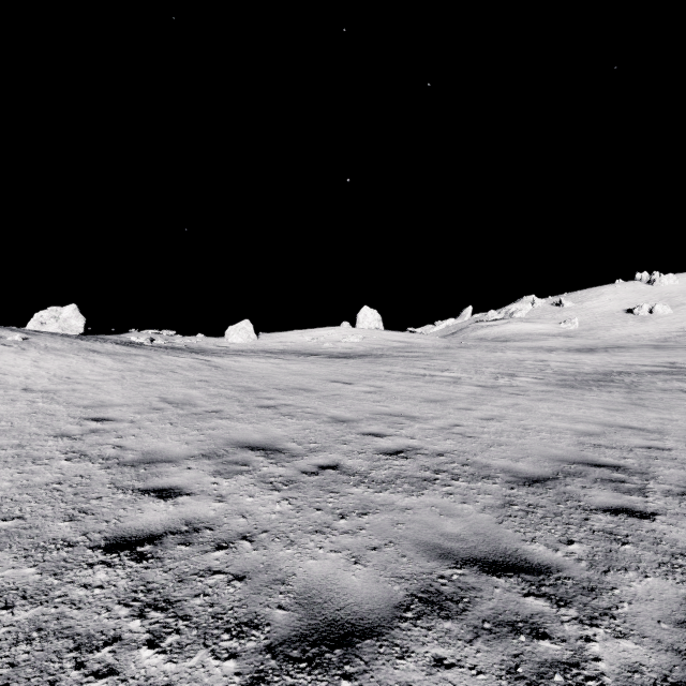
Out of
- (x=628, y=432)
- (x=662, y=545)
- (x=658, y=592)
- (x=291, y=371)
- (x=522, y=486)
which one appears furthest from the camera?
(x=291, y=371)

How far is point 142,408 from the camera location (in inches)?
328

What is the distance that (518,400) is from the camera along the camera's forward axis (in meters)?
11.9

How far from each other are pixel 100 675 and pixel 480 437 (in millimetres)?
6997

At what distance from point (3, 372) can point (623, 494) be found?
15.4 meters

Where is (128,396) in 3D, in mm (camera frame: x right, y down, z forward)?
(-5859, 1447, 9352)

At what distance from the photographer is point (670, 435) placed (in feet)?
27.3

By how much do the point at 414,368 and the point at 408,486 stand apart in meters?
14.4

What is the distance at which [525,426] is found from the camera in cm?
863

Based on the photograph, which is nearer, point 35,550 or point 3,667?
point 3,667

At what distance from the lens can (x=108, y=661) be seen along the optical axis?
2.15 metres

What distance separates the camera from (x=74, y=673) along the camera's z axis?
207 centimetres

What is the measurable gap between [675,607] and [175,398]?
9.98 m

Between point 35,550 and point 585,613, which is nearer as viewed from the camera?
point 585,613

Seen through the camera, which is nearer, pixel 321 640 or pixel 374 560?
pixel 321 640

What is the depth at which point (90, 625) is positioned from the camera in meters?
2.41

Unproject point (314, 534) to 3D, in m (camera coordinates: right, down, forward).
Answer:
(-0.30, 2.02, 3.61)

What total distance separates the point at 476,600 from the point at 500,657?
492mm

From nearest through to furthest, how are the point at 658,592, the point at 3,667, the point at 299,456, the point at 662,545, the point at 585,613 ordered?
1. the point at 3,667
2. the point at 585,613
3. the point at 658,592
4. the point at 662,545
5. the point at 299,456

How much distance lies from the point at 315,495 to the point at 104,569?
229 centimetres

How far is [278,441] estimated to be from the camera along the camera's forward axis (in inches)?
258

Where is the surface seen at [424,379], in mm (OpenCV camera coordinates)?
(3689, 1664, 15430)

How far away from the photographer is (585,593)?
2854mm
